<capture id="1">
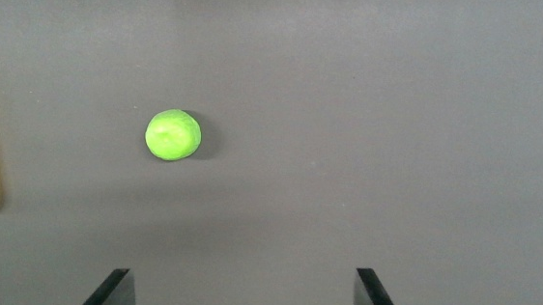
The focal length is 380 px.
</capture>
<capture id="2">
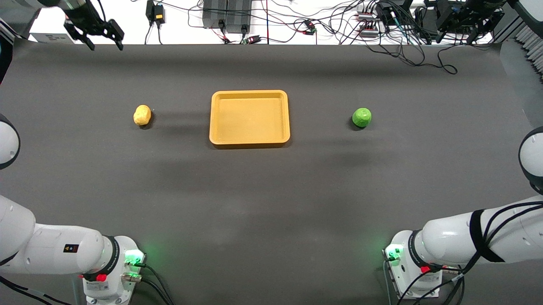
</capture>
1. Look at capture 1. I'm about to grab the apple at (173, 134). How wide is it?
3.1 inches
